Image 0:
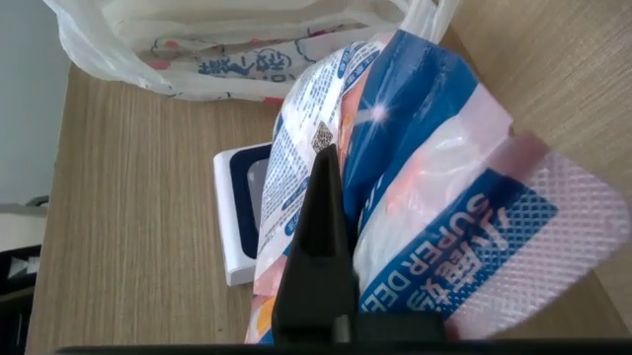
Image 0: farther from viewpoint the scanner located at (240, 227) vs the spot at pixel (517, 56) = The spot at pixel (517, 56)
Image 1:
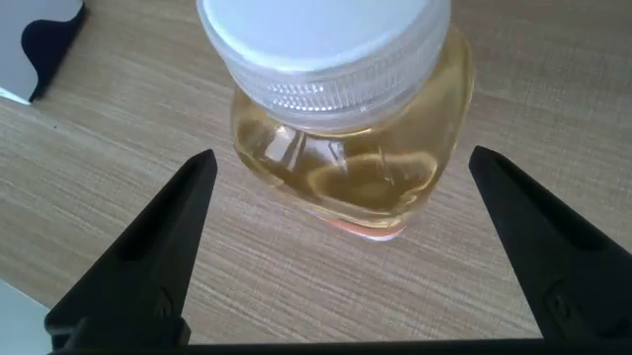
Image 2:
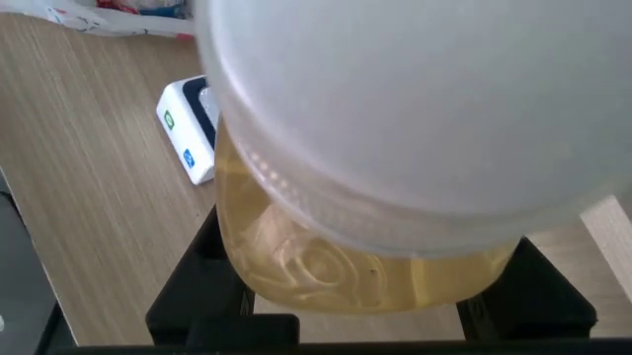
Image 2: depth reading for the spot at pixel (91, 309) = 268 mm
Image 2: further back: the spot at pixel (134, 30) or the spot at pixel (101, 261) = The spot at pixel (134, 30)
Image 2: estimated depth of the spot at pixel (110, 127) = 324 mm
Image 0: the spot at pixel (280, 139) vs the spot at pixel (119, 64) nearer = The spot at pixel (280, 139)
